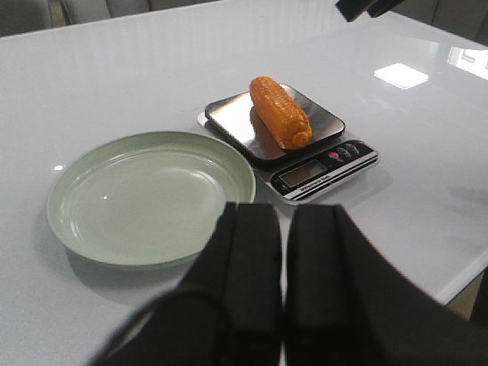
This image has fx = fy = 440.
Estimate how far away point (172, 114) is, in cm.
61.5
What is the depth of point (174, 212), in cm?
44.6
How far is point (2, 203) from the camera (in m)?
0.45
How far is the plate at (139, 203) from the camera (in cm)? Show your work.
Actual span ≈ 19.5 cm
Edges: (48, 212), (255, 187)
Span in pixels = √((255 − 48)² + (212 − 187)²) = 209 px
Depth = focal length × actual span / span in pixels = 440 × 19.5 / 209 = 41.1 cm
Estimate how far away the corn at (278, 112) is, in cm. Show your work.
Actual span ≈ 4.3 cm
Edges: (264, 122), (295, 101)
Span in pixels = √((295 − 264)² + (122 − 101)²) = 37 px
Depth = focal length × actual span / span in pixels = 440 × 4.3 / 37 = 51.1 cm
